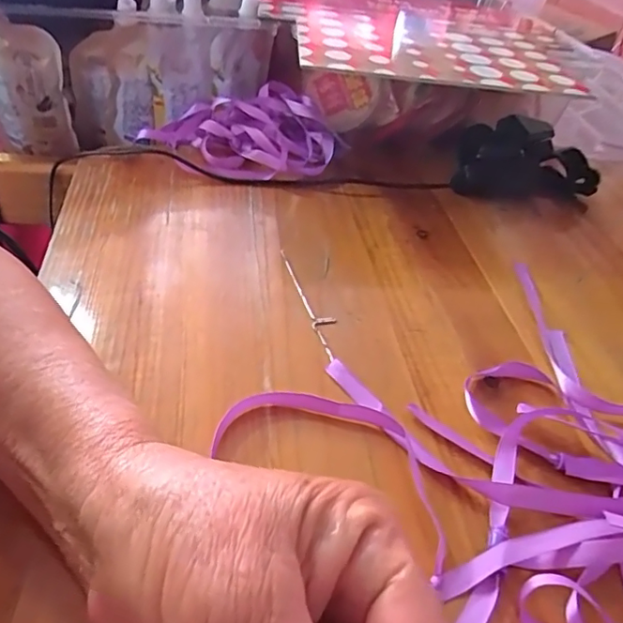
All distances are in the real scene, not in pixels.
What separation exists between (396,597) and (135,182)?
1.314 ft

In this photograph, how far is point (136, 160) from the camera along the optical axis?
0.470m

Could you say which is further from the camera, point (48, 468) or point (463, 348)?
point (463, 348)

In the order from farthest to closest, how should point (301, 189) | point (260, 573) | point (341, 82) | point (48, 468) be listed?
point (341, 82), point (301, 189), point (48, 468), point (260, 573)

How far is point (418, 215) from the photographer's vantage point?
0.442m

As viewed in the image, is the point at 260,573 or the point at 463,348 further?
the point at 463,348

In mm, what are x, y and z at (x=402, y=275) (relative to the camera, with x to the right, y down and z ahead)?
(64, -25, 383)

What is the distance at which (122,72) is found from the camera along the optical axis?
503mm

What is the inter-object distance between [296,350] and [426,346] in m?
0.080

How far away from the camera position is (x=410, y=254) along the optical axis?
1.324 feet

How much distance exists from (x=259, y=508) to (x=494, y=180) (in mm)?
415

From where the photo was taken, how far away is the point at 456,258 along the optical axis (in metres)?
0.400

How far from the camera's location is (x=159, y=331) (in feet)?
1.040

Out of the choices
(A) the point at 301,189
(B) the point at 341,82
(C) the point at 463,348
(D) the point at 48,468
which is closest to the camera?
(D) the point at 48,468

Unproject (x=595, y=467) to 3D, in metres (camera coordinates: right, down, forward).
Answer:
(0.139, 0.077, 0.267)

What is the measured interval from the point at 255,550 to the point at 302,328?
21.1 cm

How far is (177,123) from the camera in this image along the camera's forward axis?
52.1 cm

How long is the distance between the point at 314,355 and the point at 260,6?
356mm

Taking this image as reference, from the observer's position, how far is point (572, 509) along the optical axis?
246mm

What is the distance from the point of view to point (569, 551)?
0.230 m

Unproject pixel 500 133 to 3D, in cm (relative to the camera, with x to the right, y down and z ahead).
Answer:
(17.9, -16.8, 51.4)

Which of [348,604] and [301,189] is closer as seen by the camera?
[348,604]

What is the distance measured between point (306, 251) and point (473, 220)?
6.13 inches
